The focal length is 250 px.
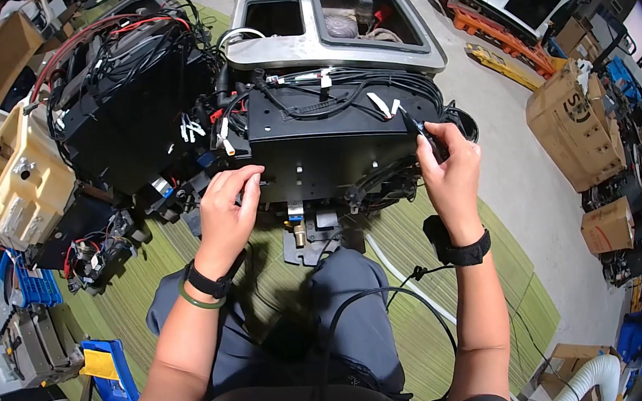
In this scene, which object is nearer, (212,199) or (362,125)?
(212,199)

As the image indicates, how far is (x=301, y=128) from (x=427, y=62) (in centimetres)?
27.3

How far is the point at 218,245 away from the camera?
272 millimetres

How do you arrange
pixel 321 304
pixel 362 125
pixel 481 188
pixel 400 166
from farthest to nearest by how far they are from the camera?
pixel 481 188 > pixel 321 304 > pixel 400 166 > pixel 362 125

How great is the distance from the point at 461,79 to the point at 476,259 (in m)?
1.270

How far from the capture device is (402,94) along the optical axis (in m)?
0.333

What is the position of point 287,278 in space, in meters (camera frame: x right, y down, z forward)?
(-0.113, 0.265, 0.828)

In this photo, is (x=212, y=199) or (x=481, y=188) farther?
(x=481, y=188)

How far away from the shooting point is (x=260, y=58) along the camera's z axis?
32.8 cm

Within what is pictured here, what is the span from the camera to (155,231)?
0.837 m

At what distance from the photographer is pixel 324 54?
34.1 cm

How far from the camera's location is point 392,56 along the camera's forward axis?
0.360 meters

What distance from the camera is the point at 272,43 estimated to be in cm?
34.2

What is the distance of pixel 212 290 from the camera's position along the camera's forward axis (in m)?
0.278

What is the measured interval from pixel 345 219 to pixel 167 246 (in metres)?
0.668

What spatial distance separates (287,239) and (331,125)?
0.535 m

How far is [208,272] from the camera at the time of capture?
0.899ft

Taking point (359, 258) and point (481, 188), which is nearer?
point (359, 258)

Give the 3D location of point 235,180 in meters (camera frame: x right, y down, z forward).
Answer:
(-0.097, -0.023, 0.276)

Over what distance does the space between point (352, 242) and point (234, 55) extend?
0.643 metres

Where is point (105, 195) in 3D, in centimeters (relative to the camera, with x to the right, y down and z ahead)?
(-65.3, -1.2, 56.4)

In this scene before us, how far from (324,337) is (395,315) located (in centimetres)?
53.5

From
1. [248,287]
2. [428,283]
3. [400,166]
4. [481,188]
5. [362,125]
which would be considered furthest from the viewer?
[481,188]
